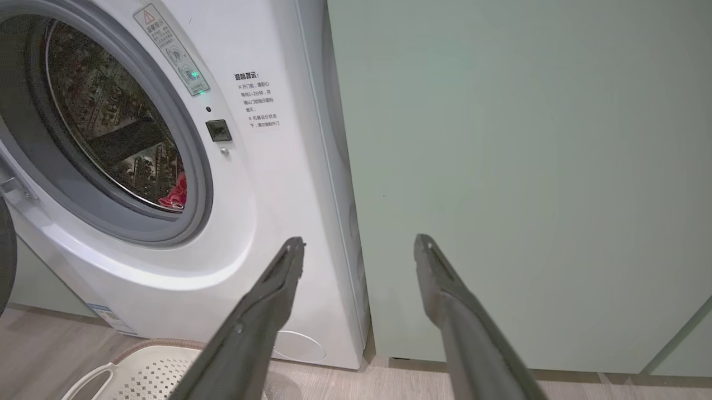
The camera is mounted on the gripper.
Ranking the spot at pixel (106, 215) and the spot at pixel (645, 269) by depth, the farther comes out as the spot at pixel (106, 215).
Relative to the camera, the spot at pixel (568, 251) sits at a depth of 28.4 centimetres.
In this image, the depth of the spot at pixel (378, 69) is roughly 21.7 centimetres.
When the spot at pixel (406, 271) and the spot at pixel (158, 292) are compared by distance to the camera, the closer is the spot at pixel (406, 271).
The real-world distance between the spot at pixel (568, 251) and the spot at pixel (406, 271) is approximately 17.4 centimetres.
